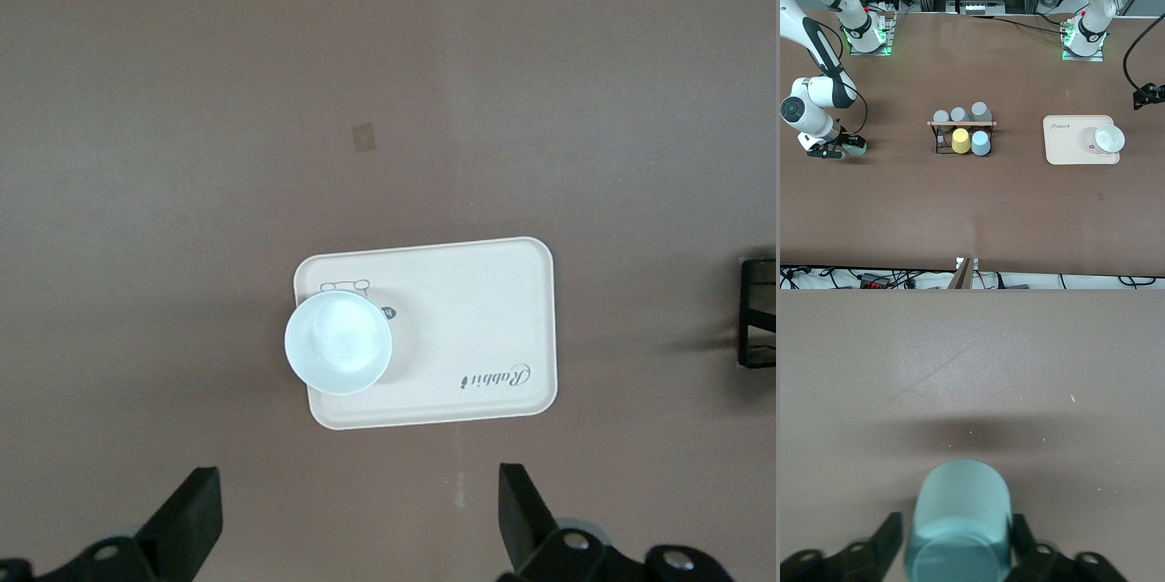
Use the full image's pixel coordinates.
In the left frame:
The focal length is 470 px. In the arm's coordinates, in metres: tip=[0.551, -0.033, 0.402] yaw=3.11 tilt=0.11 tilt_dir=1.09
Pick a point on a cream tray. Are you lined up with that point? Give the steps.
Cream tray: pixel (485, 315)
Spot straight below the gripper: (399, 285)
Error right in the image ≈ 0.103 m
Error up in the image ≈ -0.039 m
Image right, in the arm's axes = (cos(yaw), sin(yaw)) = (cos(3.11), sin(3.11)) = (-1.000, 0.032)
Image up, in the arm's axes = (-sin(yaw), cos(yaw)) = (-0.032, -1.000)
Move = error right × image right + error up × image up = 0.103 × (-1.000, 0.032) + (-0.039) × (-0.032, -1.000) = (-0.102, 0.042) m
Goal = tip + move = (0.551, -0.033) + (-0.102, 0.042) = (0.449, 0.009) m
Distance to move = √((-0.102)² + 0.042²) = 0.110 m
Lined up (within 0.02 m)? 0.110 ≥ 0.02, so no
